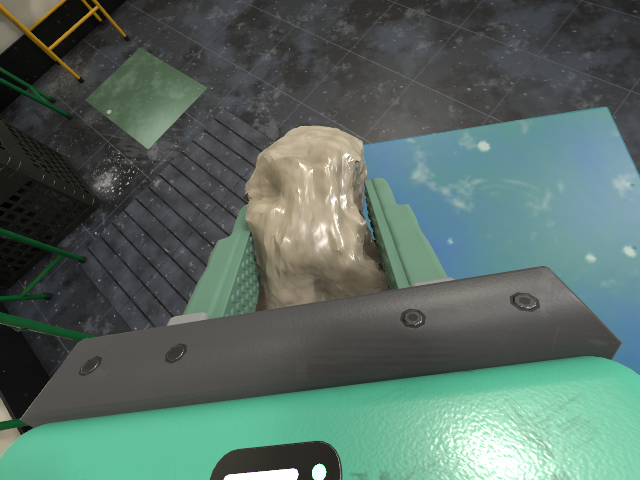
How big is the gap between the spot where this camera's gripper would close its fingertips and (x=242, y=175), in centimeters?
100.9

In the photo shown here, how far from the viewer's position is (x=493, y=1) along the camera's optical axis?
1.156m

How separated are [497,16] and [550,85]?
0.366 m

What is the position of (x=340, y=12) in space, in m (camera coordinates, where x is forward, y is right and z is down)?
(1.279, 0.088, -0.974)

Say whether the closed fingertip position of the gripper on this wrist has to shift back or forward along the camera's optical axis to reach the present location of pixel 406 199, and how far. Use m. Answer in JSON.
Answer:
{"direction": "forward", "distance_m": 0.130}

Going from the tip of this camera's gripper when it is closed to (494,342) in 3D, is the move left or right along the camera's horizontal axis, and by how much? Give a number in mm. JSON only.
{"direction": "right", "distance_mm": 32}

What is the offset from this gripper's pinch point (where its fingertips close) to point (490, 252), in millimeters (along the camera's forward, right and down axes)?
(102, 147, 27)

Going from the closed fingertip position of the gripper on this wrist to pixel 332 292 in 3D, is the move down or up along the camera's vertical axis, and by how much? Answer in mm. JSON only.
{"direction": "down", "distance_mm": 38}

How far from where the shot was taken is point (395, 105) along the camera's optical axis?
3.553 ft

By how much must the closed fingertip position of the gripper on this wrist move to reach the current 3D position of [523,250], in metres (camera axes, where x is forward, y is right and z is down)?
(0.098, 0.172, 0.025)

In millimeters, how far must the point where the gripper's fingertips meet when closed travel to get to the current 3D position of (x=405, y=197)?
157

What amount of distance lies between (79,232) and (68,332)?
0.668m

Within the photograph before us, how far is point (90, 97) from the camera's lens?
1378 mm

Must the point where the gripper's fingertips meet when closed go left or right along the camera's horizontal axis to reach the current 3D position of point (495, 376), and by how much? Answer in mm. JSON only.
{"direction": "right", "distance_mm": 30}

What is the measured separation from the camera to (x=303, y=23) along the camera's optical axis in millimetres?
1296

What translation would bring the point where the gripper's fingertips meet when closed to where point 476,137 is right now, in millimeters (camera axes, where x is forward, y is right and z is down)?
(137, 154, -83)

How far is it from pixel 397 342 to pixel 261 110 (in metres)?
1.271

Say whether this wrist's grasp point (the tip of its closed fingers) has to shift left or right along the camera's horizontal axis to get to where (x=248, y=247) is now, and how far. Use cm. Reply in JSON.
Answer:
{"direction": "left", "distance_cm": 2.7}

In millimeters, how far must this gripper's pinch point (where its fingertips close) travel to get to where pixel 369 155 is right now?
175

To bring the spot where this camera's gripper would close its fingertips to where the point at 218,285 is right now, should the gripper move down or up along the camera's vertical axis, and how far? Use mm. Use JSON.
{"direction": "down", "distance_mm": 31}
